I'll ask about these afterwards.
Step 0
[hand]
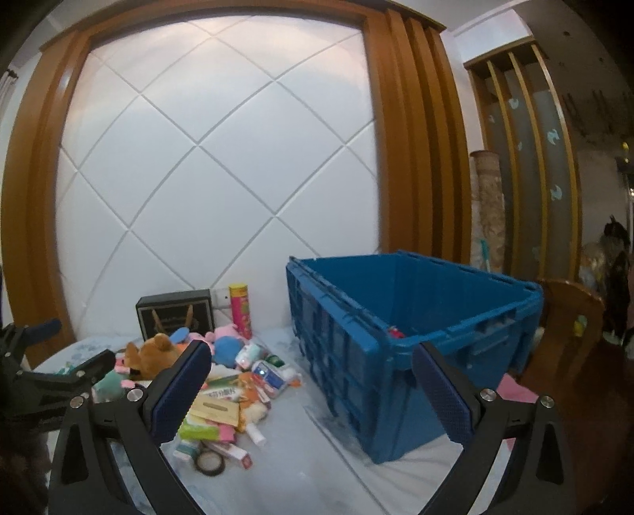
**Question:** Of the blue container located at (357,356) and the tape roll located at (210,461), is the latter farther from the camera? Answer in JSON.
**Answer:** {"answer": true}

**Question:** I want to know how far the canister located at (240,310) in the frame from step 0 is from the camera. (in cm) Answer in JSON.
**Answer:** {"answer_cm": 82.4}

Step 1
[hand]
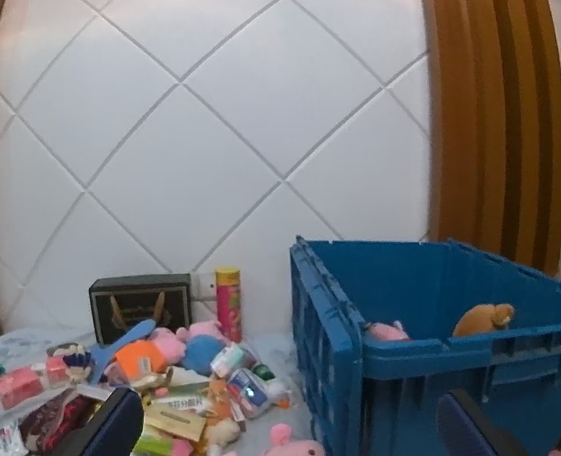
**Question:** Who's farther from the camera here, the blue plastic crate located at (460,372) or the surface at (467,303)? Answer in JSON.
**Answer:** {"answer": "surface at (467,303)"}

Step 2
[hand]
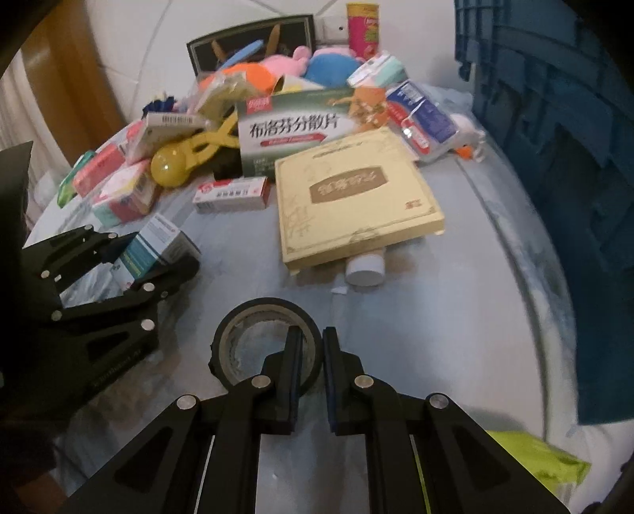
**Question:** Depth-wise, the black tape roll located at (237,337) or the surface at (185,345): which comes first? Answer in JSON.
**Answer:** {"answer": "black tape roll located at (237,337)"}

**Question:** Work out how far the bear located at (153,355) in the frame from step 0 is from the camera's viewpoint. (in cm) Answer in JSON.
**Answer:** {"answer_cm": 44.4}

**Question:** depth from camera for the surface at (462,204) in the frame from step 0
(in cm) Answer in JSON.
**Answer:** {"answer_cm": 96.6}

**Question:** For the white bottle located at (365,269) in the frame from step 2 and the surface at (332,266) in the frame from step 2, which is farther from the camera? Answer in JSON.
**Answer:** {"answer": "surface at (332,266) in the frame from step 2"}

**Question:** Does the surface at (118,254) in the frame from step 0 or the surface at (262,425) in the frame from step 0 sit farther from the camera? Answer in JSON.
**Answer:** {"answer": "surface at (118,254) in the frame from step 0"}

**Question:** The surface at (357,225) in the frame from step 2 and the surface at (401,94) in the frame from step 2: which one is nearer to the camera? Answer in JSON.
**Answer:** {"answer": "surface at (357,225) in the frame from step 2"}

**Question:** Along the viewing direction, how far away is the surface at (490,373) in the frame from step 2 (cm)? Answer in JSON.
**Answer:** {"answer_cm": 11.6}

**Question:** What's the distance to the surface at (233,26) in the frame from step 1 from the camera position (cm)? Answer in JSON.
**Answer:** {"answer_cm": 95.3}

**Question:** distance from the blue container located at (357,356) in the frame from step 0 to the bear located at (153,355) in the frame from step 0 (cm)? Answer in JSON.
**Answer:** {"answer_cm": 45.5}

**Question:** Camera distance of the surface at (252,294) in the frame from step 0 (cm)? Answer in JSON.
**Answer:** {"answer_cm": 94.8}

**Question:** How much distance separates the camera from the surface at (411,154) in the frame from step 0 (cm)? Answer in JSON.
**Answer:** {"answer_cm": 87.5}

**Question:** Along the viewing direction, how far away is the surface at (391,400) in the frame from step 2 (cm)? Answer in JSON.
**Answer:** {"answer_cm": 6.5}

